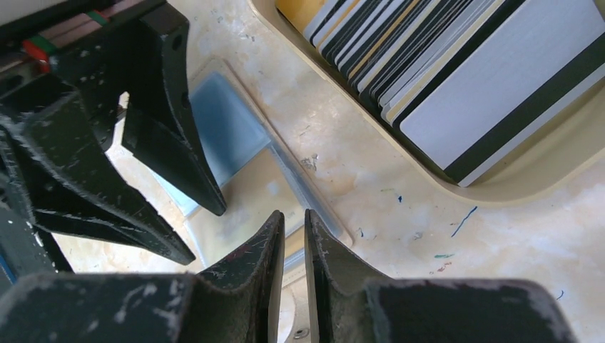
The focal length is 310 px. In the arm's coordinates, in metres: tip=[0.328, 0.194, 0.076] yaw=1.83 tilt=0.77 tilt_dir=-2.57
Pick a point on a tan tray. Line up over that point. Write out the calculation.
Tan tray: at (557, 153)
Spot straight below the gripper: (321, 191)
Gap right in the picture: about 0.119 m
Gap up in the picture: about 0.032 m
Picture right, in the arm's axes = (cos(yaw), sin(yaw)) = (cos(1.83), sin(1.83)) = (-0.256, 0.967)
Picture up, in the arm's axes = (-sin(yaw), cos(yaw)) = (-0.967, -0.256)
Move = gap right * picture right + gap up * picture up = 0.119 * (-0.256, 0.967) + 0.032 * (-0.967, -0.256) = (-0.061, 0.107) m
Target = tip + move = (0.328, 0.194) + (-0.061, 0.107) = (0.267, 0.301) m
Distance to move = sqrt((-0.061)^2 + 0.107^2) = 0.123 m
Lined up already (within 0.02 m)? 0.123 >= 0.02, so no
